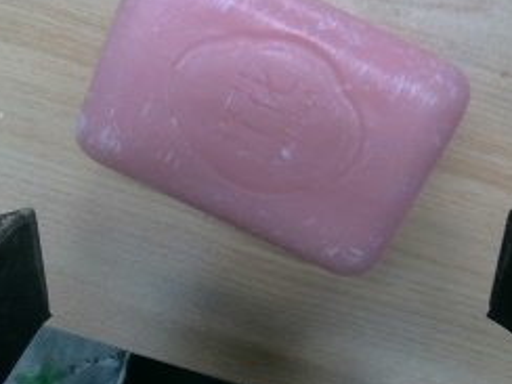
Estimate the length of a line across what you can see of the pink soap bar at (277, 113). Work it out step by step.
True size ≈ 7.4 cm
Opposite edges: (110, 35), (424, 181)
Apparent size = √((424 - 110)² + (181 - 35)²) = 346 px
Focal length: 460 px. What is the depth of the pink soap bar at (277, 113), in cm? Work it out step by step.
Depth = focal length × true size / apparent size = 460 × 7.4 / 346 = 9.8 cm
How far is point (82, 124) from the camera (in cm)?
10.2
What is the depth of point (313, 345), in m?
0.139
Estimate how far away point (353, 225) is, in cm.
9.9
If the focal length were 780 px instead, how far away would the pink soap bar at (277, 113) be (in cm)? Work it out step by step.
Depth = focal length × true size / apparent size = 780 × 7.4 / 346 = 16.7 cm
